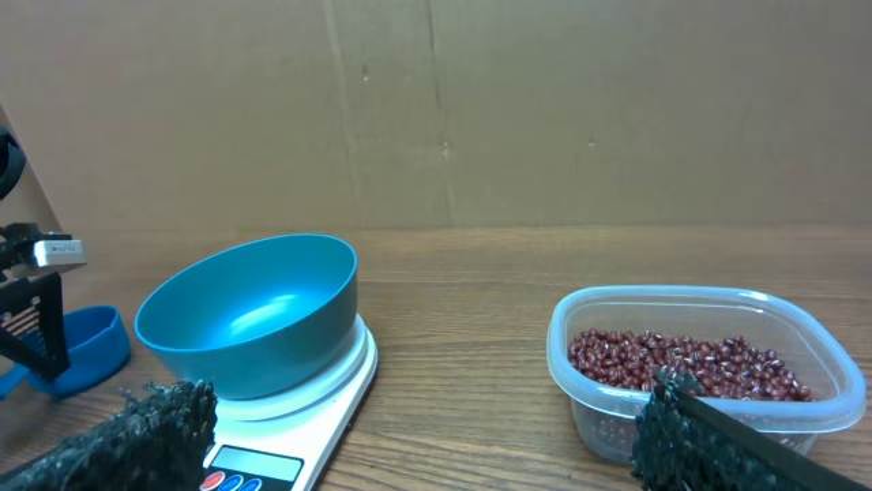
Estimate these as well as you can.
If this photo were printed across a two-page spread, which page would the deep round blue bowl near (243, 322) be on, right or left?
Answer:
left
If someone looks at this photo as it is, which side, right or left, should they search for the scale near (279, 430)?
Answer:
left
